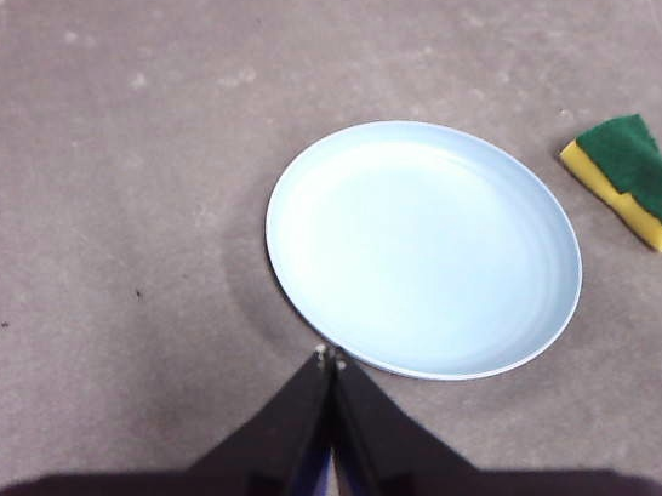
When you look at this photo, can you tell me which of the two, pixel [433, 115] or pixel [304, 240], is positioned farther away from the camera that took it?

Pixel [433, 115]

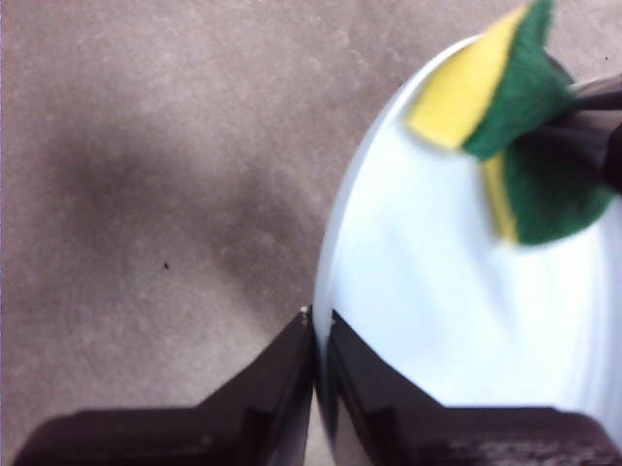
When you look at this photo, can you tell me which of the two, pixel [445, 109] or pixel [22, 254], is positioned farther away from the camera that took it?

Pixel [22, 254]

